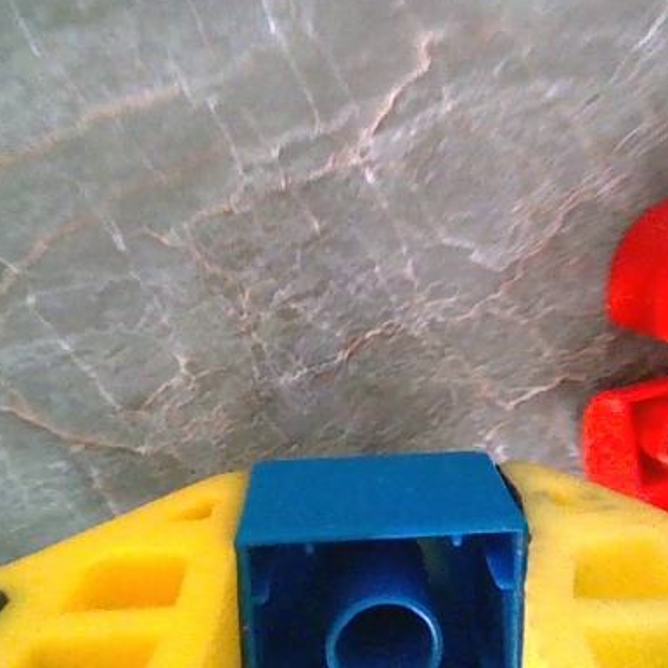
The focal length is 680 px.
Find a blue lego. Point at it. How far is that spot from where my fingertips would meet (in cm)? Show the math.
Where the fingertips would meet: pixel (389, 506), depth ≈ 9.4 cm
Blue lego: pixel (383, 563), depth ≈ 8.0 cm
Forward = object depth - fingertip depth = 8.0 - 9.4 = -1.4 cm
Right of the fingertips ≈ -0.1 cm
Down from the fingertips ≈ 0.2 cm
Straight-line distance = sqrt(forward^2 + right^2 + down^2) = sqrt((-1.4)^2 + (-0.1)^2 + 0.2^2) = 1.4 cm
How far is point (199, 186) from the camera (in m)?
0.111
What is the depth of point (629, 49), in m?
0.122
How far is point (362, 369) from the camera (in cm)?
11.8
